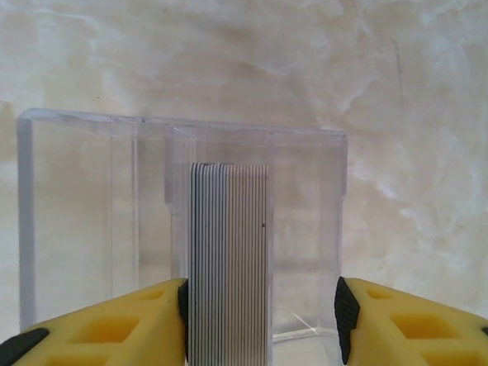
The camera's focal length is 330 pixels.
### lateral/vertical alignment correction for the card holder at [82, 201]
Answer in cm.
left: 7.6 / up: 0.3

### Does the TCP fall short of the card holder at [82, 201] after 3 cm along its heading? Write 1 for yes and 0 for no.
1

